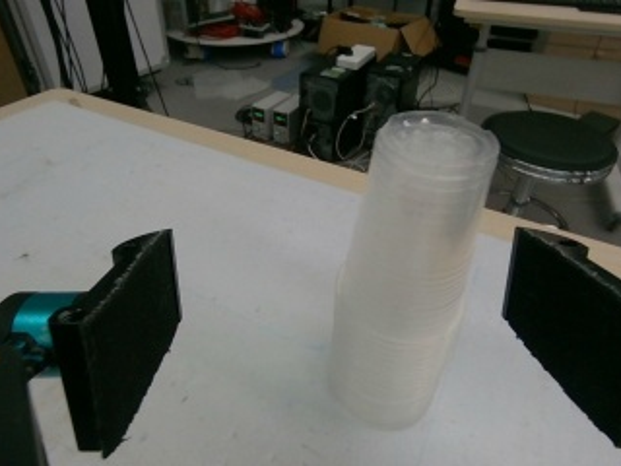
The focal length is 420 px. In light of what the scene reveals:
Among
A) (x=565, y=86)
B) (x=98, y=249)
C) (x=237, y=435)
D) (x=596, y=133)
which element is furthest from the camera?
(x=565, y=86)

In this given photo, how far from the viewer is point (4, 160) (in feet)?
1.666

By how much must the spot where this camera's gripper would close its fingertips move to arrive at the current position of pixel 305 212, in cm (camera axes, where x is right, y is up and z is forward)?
(-1.0, 2.7, 32.2)

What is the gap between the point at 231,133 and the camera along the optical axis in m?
2.014

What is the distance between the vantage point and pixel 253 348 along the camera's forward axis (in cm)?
30.6

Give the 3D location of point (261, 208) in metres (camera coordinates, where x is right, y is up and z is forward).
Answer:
(-0.052, 0.025, 0.437)

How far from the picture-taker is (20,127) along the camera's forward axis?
0.574m

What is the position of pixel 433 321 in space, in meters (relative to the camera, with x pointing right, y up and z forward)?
(0.059, -0.043, 0.205)

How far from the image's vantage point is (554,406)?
277 mm

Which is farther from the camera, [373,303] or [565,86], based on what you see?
[565,86]

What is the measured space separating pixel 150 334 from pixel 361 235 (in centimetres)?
13.4

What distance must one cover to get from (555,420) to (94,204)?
446 millimetres

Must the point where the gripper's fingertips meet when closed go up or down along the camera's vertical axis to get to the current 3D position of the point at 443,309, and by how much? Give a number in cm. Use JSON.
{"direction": "down", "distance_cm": 3.0}

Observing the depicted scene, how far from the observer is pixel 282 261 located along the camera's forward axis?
378 mm

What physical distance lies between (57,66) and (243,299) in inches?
79.14

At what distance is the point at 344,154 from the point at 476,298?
1.490 m

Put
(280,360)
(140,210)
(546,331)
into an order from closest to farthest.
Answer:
(546,331) < (280,360) < (140,210)

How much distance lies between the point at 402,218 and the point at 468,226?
0.089 ft

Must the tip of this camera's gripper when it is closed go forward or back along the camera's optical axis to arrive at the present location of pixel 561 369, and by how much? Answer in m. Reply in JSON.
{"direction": "back", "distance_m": 0.027}

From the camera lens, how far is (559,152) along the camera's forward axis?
98.4cm

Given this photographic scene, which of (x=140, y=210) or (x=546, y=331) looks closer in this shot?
(x=546, y=331)

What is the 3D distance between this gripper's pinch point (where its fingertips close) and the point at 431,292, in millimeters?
98

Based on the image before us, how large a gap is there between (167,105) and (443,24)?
66.27 inches

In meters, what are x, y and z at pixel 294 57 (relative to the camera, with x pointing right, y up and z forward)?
(-0.113, 1.192, 2.852)

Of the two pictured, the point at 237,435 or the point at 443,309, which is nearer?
the point at 443,309

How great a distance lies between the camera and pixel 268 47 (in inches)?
115.89

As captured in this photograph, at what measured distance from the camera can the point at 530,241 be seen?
9.4 centimetres
